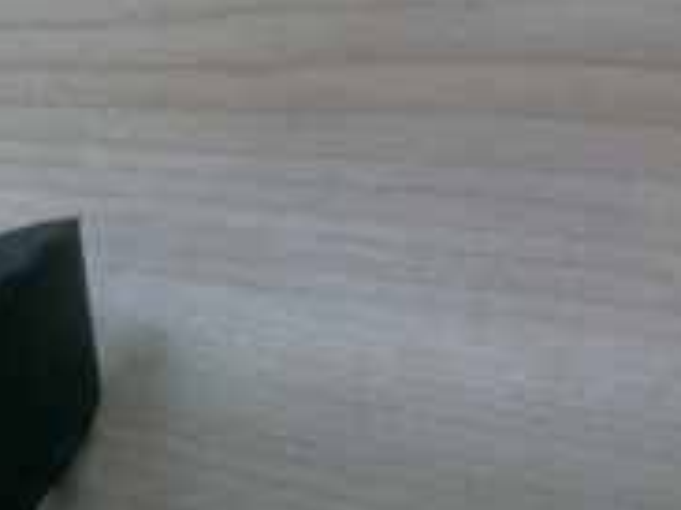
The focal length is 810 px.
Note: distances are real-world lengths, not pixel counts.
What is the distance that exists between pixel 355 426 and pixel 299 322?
0.02 meters

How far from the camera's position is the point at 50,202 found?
0.398 feet

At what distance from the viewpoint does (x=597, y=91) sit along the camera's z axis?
12.2cm

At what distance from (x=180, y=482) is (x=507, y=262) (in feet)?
0.17

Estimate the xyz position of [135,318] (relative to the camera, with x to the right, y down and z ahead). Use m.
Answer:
(-0.028, 0.008, 0.114)

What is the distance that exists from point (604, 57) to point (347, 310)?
0.189ft

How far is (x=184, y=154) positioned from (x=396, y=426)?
5.1cm

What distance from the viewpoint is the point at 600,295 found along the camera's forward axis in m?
0.11

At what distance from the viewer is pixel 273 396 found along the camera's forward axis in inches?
4.30

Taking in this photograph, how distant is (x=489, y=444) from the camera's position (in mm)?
105

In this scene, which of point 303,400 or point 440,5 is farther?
point 440,5

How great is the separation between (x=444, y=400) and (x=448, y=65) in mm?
52

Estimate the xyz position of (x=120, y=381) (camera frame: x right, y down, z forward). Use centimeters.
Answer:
(-2.9, 1.7, 11.2)

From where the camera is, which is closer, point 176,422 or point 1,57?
point 176,422

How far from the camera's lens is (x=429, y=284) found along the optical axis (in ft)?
0.37

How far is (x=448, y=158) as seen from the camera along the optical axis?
11.9 cm

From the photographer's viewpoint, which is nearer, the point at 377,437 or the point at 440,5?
the point at 377,437

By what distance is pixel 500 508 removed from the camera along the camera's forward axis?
102mm

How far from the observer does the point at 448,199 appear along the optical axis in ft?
0.38

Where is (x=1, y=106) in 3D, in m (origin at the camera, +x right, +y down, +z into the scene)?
(-0.051, -0.023, 0.127)
